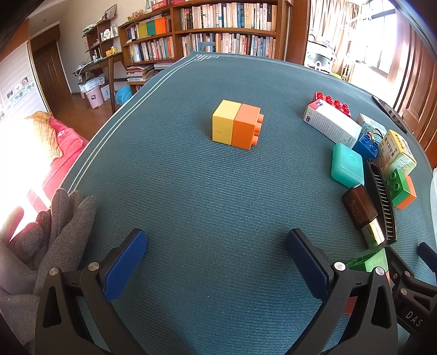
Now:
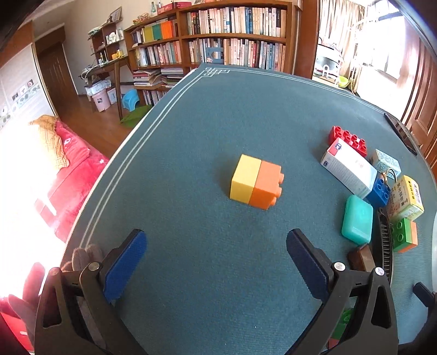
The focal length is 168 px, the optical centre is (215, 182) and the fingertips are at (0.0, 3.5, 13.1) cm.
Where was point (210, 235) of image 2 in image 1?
[192, 170]
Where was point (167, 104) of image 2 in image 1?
[157, 82]
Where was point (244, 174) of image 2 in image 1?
[224, 111]
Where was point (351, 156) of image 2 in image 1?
[333, 111]
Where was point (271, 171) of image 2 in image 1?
[251, 111]
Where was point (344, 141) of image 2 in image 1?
[326, 102]
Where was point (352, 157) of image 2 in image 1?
[334, 112]
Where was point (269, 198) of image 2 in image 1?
[250, 136]
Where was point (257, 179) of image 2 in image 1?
[236, 114]
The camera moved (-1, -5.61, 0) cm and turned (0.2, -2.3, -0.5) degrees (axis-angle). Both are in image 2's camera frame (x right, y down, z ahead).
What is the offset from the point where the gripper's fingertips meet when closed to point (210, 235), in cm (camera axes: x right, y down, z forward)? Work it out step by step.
Match in image 1: (192, 170)
Lens distortion: small
With the camera's turn undone = (192, 170) rotated by (-0.2, 2.3, 0.5) degrees = (199, 170)
Disparity in y = 170 - 235 = -65 px
Pixels from centre = 170 - 182 = -12 px
Depth = (focal length * move down - pixels from centre * move ahead) / disparity = (168 * (-5.61) - (-12) * 0) / (-65) = (-942.48 - 0) / (-65) = -942.48 / (-65) = 14.5 cm
Right of the camera = (x - centre x) * depth / focal length = (210 - 215) * 14.5 / 168 = -0.4 cm
Down from the camera = (y - centre y) * depth / focal length = (235 - 182) * 14.5 / 168 = 4.6 cm
Offset = (right, down, depth) - fingertips = (-0.4, 4.6, 14.5) - (0.0, 3.5, 13.1) = (-0.4, 1.1, 1.4) cm
Would the fingertips close on that exact spot? maybe
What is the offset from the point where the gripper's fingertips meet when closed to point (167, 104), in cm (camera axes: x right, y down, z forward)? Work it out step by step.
Match in image 1: (157, 82)
Lens distortion: too large to triangulate
Estimated depth: about 28.6 cm
Right of the camera: about -9.2 cm
Down from the camera: about -14.8 cm
Offset = (right, down, depth) - fingertips = (-9.2, -14.8, 28.6) - (0.0, 3.5, 13.1) = (-9.2, -18.3, 15.5) cm
Would the fingertips close on that exact spot? no
